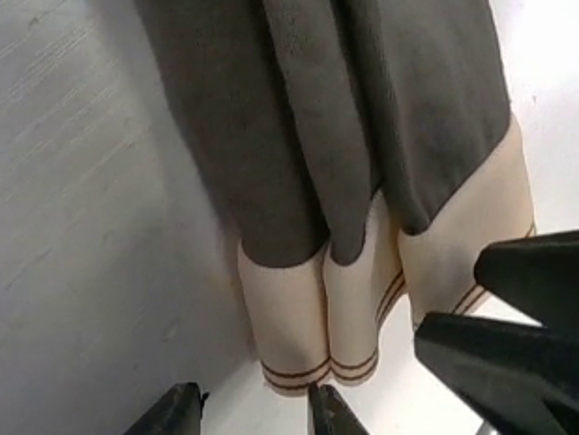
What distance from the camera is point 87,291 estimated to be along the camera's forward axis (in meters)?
0.127

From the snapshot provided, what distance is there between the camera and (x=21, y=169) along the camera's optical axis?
114 millimetres

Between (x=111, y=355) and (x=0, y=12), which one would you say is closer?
(x=0, y=12)

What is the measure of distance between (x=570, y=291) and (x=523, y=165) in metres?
0.041

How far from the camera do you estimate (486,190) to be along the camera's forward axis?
159 mm

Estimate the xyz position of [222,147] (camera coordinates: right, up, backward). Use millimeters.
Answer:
(-12, 12, -130)

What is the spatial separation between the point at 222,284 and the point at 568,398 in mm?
72

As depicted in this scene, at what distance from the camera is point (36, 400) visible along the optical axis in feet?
0.403

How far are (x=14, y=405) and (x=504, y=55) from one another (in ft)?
0.562

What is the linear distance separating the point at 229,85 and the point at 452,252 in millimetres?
60

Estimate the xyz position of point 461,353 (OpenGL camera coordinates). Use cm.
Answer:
(3.2, -2.5, -13.2)

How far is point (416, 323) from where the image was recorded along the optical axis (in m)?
0.162

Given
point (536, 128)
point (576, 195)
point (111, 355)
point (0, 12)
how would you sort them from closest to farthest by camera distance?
point (0, 12)
point (111, 355)
point (536, 128)
point (576, 195)

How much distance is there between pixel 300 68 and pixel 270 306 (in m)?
0.050

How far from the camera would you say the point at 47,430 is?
125 mm

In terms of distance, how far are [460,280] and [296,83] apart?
2.44 inches

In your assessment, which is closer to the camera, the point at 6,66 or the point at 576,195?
the point at 6,66

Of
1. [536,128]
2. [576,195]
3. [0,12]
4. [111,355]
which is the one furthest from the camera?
[576,195]

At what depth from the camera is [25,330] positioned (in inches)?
4.69

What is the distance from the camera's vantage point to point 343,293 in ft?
0.455

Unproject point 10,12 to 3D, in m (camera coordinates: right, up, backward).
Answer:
(-0.041, 0.030, -0.109)

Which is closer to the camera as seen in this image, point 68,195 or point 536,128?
point 68,195

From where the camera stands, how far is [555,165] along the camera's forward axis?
10.60 inches
